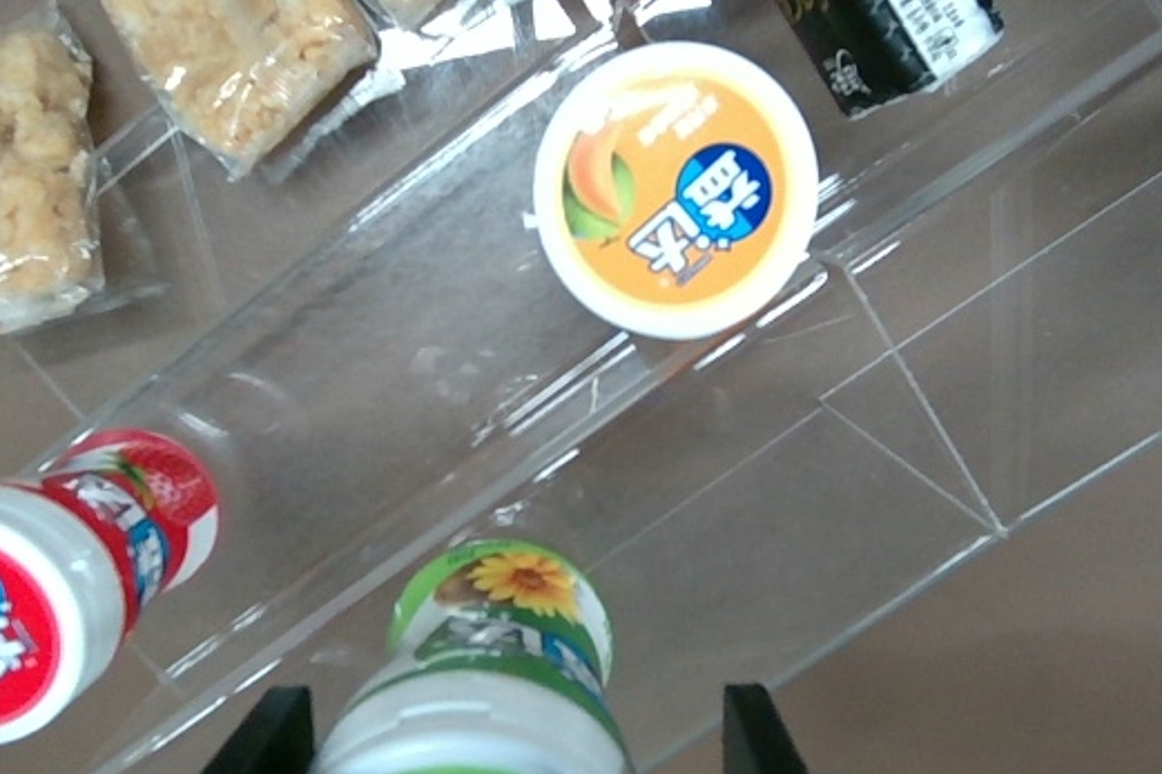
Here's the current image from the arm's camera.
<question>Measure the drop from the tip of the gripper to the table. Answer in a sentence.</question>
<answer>The tips are 7.7 inches up.</answer>
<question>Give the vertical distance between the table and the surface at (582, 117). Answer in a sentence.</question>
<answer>Its height is 6.7 inches.</answer>
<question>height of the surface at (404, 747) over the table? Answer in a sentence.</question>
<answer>It's 9.1 inches up.</answer>
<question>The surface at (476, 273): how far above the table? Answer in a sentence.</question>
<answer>Its height is 0.0 inches.</answer>
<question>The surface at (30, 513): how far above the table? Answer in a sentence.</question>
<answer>Its height is 6.4 inches.</answer>
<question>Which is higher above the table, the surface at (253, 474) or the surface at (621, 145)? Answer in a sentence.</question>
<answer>The surface at (621, 145) is higher.</answer>
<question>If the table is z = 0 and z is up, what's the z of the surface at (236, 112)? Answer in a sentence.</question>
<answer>Its height is 1.9 inches.</answer>
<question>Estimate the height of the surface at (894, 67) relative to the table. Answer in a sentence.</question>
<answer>It's 5.4 inches up.</answer>
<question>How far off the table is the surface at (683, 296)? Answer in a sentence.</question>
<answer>Its height is 6.7 inches.</answer>
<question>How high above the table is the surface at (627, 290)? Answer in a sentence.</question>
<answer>Its height is 6.7 inches.</answer>
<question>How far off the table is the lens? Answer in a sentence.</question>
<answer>It's 13.3 inches up.</answer>
